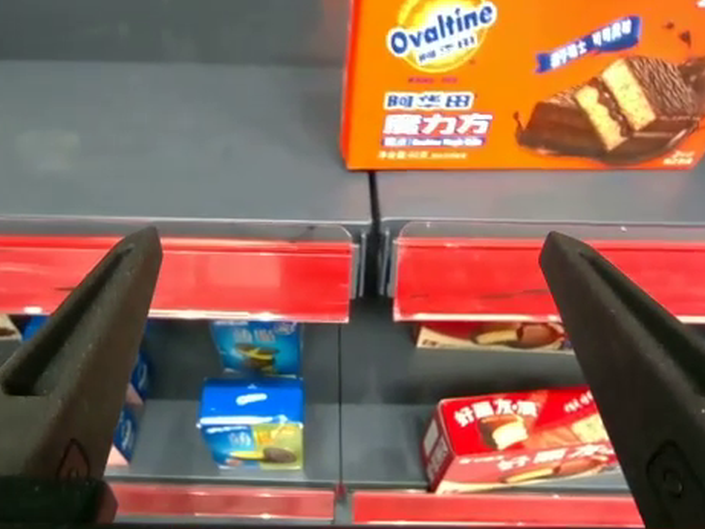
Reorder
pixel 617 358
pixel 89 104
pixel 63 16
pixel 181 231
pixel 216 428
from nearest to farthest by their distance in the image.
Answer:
pixel 617 358
pixel 181 231
pixel 89 104
pixel 63 16
pixel 216 428

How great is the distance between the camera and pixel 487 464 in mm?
498

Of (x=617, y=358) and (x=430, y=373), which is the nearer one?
(x=617, y=358)

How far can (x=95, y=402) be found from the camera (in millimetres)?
84

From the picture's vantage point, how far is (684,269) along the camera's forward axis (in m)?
0.244

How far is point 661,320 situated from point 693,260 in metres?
0.178

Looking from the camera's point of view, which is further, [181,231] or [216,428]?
[216,428]

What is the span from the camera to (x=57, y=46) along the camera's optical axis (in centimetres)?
32.6

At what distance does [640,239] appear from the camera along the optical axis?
0.239 metres

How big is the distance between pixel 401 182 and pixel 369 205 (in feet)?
0.069

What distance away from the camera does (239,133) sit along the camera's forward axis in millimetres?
281

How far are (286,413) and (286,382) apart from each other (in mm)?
31

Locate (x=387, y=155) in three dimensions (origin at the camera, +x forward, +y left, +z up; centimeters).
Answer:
(24.9, -1.7, 5.4)

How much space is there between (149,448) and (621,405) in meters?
0.573

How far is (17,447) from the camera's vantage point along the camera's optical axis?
6.5cm

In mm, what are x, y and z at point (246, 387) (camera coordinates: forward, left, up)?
(485, 104, -120)

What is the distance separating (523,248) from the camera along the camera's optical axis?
0.236 m
